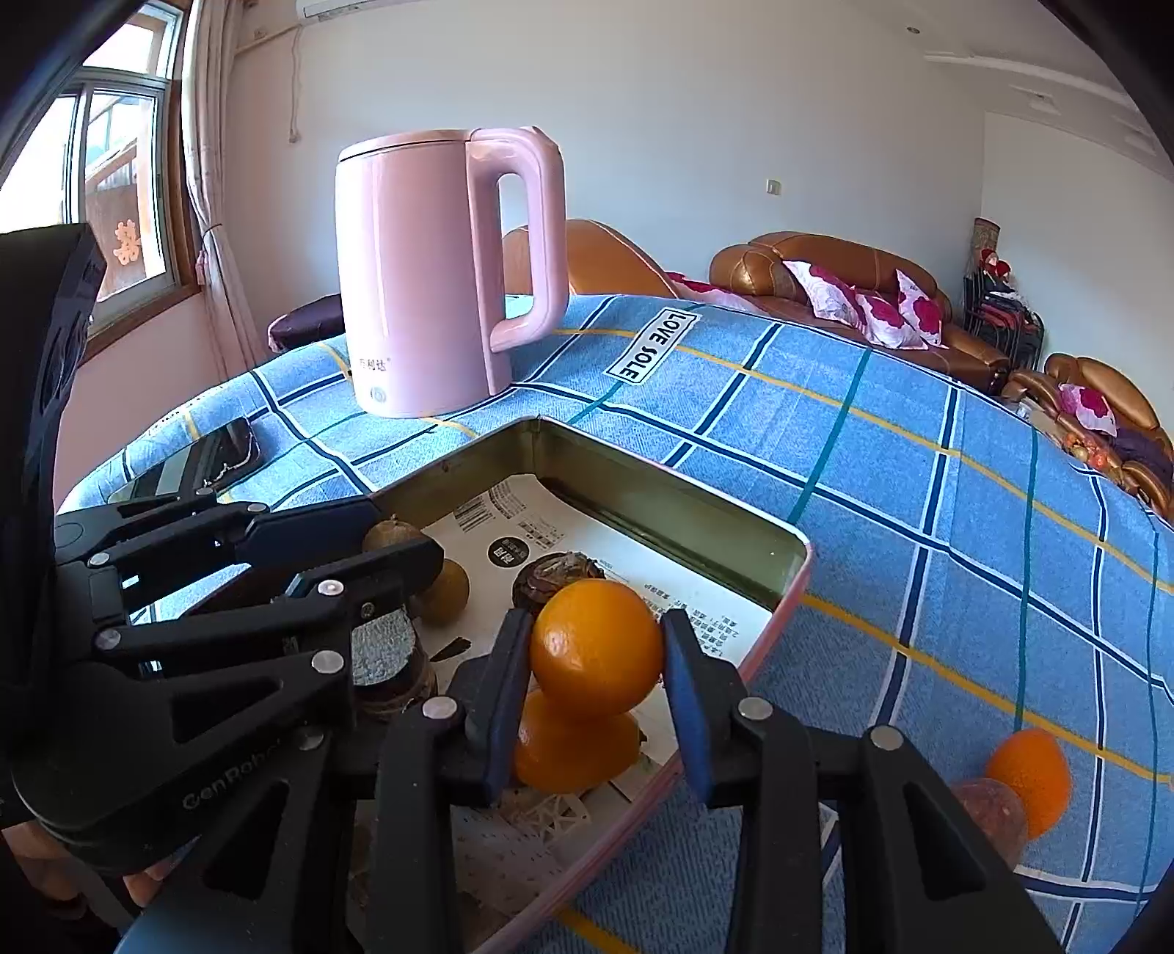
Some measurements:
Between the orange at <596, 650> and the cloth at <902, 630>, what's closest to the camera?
orange
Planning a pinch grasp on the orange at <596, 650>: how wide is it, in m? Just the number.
0.033
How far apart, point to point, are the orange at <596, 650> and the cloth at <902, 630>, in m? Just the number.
0.154
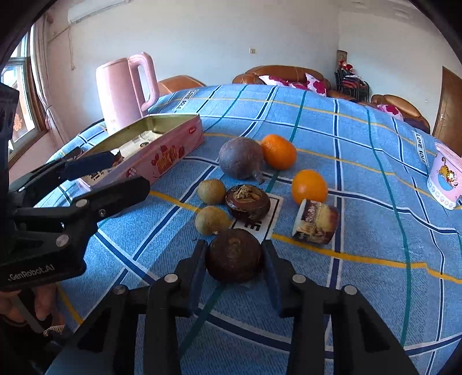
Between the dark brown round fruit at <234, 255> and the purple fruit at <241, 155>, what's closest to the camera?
dark brown round fruit
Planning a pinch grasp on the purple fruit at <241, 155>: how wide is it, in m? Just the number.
0.046
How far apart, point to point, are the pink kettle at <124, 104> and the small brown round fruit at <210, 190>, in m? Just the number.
0.403
